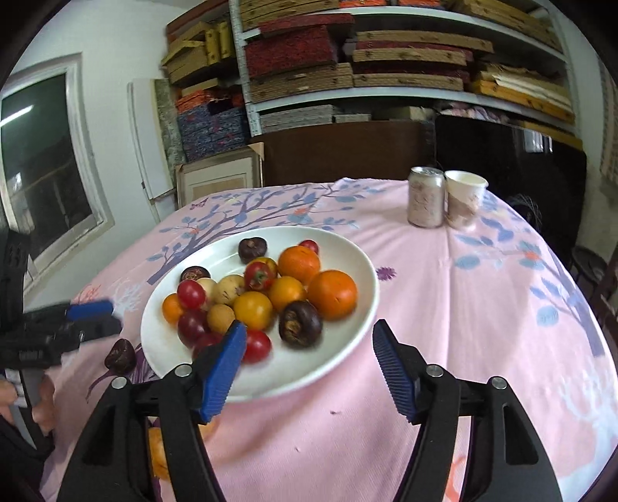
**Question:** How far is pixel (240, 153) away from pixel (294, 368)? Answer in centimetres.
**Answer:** 125 cm

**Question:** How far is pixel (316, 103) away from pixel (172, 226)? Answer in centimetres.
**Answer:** 98 cm

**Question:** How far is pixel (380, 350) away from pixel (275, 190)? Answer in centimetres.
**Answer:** 55 cm

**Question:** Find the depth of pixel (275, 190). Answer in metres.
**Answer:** 0.59 m

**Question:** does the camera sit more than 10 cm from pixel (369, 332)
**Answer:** Yes

